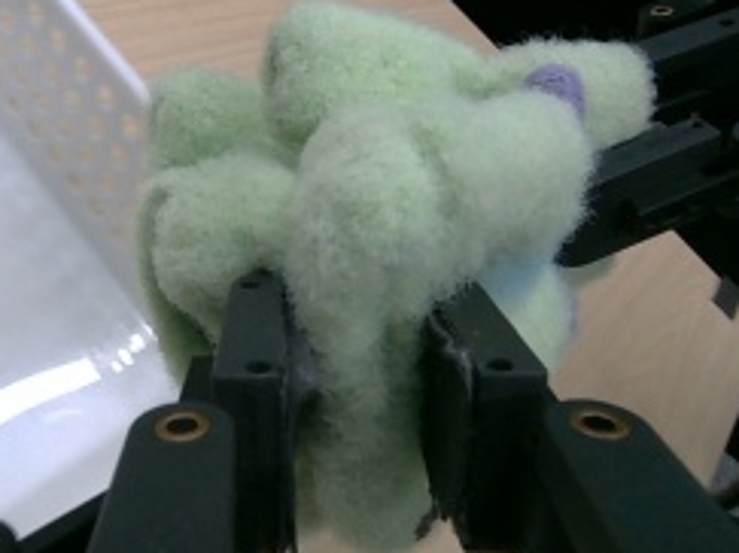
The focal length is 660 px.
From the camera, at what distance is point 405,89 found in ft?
0.332

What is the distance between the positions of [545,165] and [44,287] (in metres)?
0.217

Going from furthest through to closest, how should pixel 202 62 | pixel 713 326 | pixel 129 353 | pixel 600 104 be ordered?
pixel 713 326, pixel 202 62, pixel 129 353, pixel 600 104

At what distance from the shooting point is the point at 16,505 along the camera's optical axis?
0.203 metres

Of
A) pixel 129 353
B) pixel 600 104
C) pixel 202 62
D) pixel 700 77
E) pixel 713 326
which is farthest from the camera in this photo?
pixel 713 326

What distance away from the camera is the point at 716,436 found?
1.421ft

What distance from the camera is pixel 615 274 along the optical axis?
0.476 meters

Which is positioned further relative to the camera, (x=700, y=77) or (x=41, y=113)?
(x=41, y=113)

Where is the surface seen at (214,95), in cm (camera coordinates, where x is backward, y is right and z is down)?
(-10.0, -2.4, -2.8)

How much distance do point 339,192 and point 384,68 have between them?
3.2 centimetres

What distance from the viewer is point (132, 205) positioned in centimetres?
24.1

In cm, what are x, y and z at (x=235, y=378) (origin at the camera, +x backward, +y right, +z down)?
(-7.1, -1.5, 1.1)

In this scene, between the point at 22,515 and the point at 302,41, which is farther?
the point at 22,515

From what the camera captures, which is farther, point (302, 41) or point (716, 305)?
point (716, 305)

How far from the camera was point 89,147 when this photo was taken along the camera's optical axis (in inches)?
9.59

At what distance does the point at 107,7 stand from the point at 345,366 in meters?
0.345

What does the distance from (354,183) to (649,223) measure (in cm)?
9.4

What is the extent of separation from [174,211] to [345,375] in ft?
0.116

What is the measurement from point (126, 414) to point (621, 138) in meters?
0.190

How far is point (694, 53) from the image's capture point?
171 millimetres

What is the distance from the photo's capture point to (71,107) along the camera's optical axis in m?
0.240

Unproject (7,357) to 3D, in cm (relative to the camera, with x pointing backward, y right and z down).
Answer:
(-22.5, -13.1, 2.9)

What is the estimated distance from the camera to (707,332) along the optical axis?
1.633 ft
